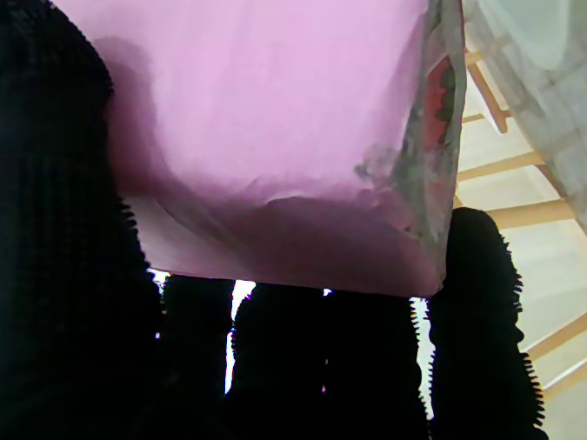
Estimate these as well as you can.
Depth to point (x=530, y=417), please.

3.9 in.

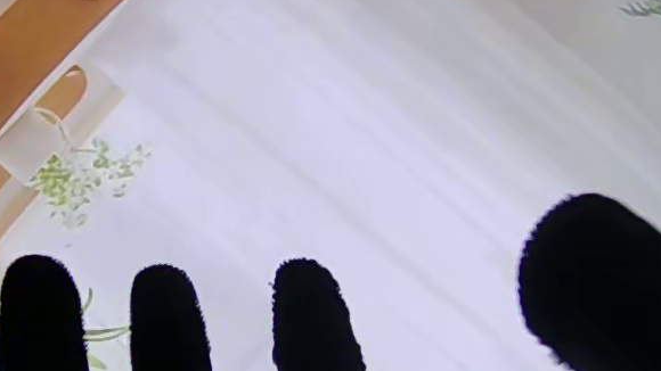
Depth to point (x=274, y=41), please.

16.8 in.

